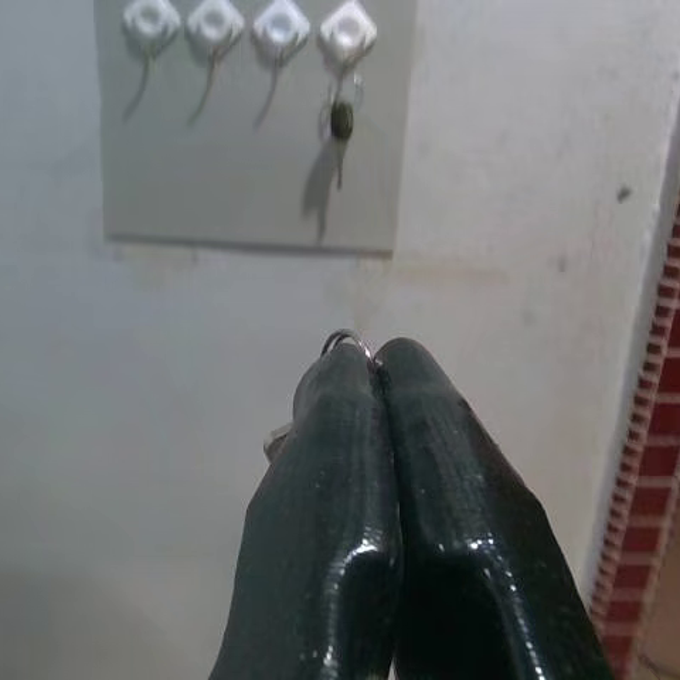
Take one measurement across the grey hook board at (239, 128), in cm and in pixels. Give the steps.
Real span ≈ 28.7 cm
Edges: (101, 128), (404, 128)
Span in pixels = 404 − 101 = 303 px
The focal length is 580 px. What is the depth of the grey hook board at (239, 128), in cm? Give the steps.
Distance = focal length × real span / span in pixels = 580 × 28.7 / 303 = 54.9 cm
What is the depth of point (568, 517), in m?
0.661
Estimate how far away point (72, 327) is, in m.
0.601
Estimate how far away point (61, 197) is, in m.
0.565
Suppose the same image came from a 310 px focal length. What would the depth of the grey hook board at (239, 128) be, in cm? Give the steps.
Distance = focal length × real span / span in pixels = 310 × 28.7 / 303 = 29.4 cm
